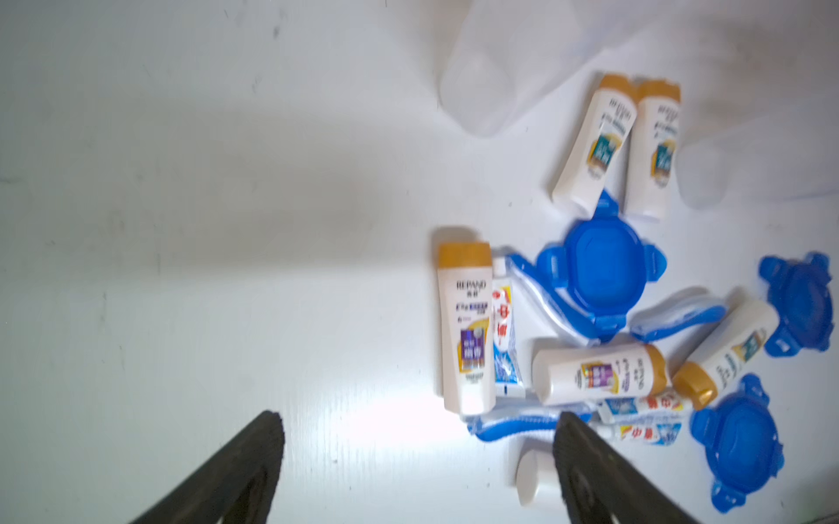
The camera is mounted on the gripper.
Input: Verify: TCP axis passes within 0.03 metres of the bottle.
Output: no
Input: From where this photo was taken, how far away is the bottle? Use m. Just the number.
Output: 0.218
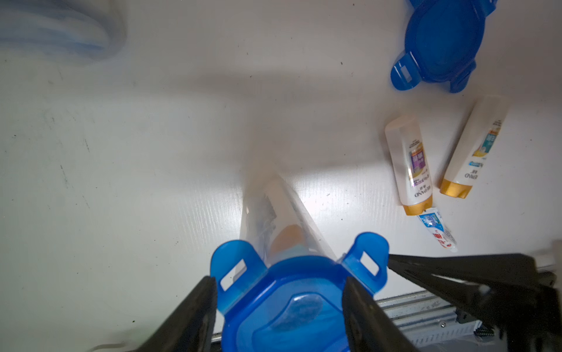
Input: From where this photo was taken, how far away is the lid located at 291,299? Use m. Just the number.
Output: 0.098
